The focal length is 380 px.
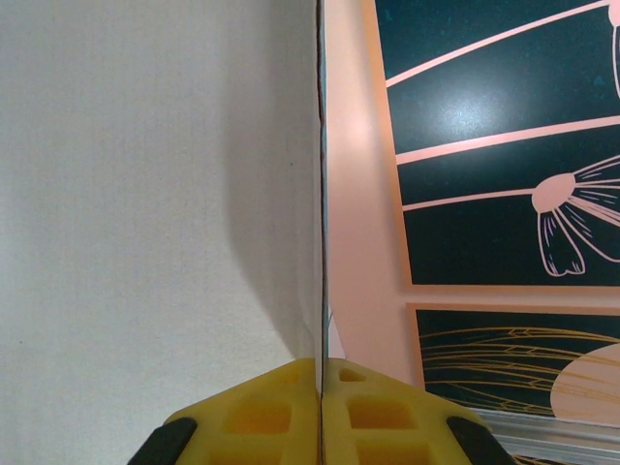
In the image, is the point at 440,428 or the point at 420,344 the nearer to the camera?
the point at 440,428

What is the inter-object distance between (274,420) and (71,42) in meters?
0.19

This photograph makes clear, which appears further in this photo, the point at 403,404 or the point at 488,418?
the point at 488,418

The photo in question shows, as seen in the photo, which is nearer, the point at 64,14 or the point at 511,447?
the point at 64,14

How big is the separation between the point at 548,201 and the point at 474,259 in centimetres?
9.3

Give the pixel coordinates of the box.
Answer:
[145,193]

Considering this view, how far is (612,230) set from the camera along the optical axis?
0.35 meters

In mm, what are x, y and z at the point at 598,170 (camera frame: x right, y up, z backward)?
(244, 56, -321)

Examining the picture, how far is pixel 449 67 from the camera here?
0.30 m

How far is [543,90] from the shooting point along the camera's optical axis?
0.29 metres

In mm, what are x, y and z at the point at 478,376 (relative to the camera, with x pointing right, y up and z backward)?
(233, -193, -525)

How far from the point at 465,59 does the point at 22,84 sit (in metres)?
0.29

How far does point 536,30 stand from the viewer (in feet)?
0.90

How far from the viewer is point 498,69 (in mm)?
295

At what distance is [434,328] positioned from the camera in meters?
0.49

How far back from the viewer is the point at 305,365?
0.274 feet

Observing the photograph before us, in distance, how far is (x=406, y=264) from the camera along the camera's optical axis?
43.9 centimetres

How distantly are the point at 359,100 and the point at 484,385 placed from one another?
17.01 inches
